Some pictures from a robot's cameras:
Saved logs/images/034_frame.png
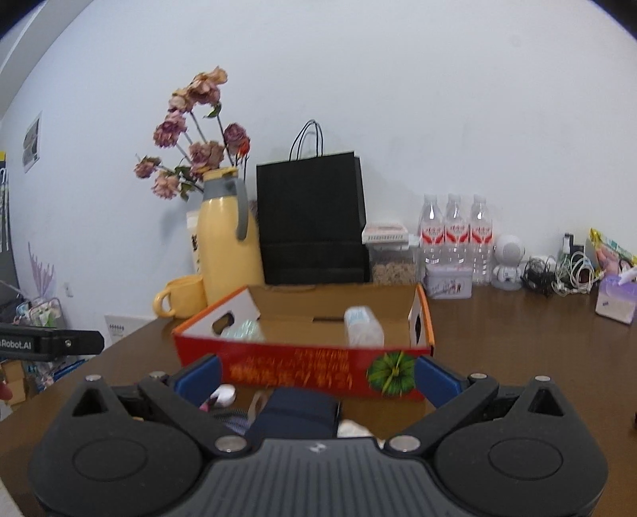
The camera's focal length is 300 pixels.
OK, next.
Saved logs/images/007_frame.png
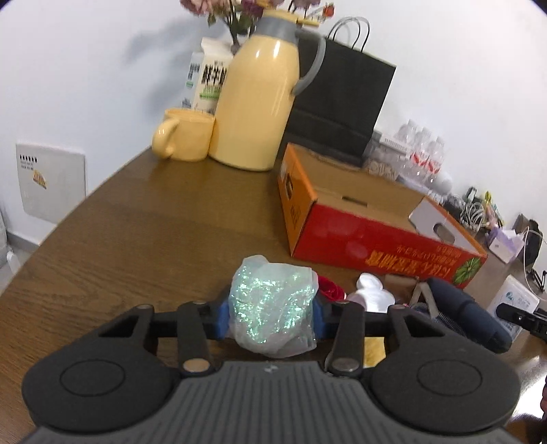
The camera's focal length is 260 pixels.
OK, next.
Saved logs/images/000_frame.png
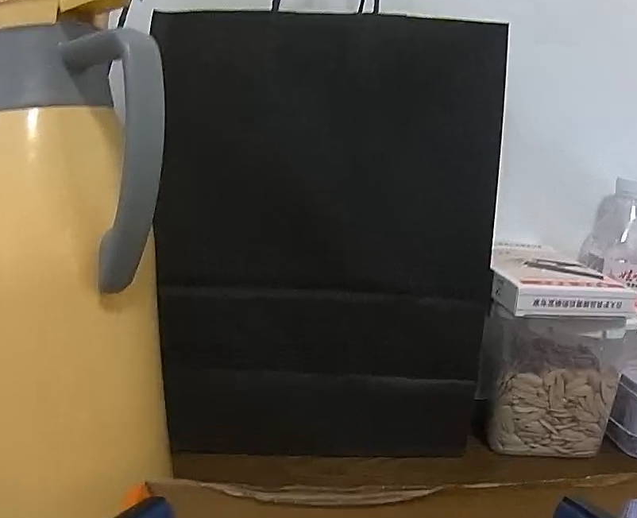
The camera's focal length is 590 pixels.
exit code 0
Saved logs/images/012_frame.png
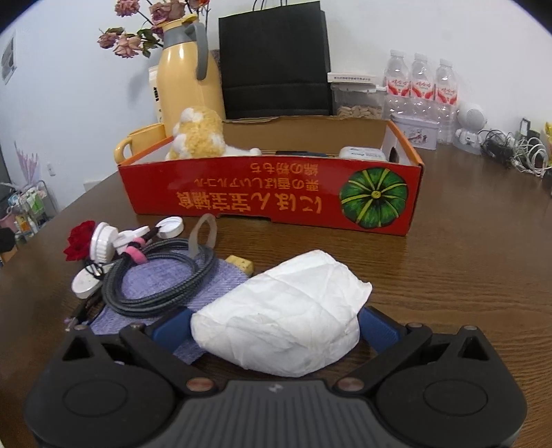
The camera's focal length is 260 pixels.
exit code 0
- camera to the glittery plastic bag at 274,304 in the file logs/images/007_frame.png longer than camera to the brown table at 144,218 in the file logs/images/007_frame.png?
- No
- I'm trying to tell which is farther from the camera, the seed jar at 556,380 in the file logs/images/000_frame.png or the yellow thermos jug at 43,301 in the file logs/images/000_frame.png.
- The seed jar
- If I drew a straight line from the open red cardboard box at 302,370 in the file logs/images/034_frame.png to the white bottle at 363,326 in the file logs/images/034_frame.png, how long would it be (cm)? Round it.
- 9 centimeters
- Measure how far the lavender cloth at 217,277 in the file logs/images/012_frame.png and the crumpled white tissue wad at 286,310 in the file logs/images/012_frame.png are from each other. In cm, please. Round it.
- 7 centimeters
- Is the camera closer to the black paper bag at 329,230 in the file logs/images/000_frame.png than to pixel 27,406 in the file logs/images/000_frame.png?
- No
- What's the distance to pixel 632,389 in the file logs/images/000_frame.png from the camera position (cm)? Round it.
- 44 centimeters
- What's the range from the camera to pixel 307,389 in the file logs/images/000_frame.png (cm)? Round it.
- 43 centimeters
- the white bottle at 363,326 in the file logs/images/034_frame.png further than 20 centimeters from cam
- Yes
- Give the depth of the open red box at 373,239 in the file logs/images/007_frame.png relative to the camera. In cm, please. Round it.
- 26 centimeters
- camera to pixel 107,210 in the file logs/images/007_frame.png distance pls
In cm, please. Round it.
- 25 centimeters
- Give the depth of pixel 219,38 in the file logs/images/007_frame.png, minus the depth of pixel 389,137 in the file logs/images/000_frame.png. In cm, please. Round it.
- 13 centimeters
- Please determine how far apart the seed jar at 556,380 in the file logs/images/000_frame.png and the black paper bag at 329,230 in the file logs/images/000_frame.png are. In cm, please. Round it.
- 20 centimeters
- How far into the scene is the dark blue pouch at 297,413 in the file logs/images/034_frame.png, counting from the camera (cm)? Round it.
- 24 centimeters
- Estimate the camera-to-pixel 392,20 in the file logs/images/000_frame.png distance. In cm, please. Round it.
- 39 centimeters
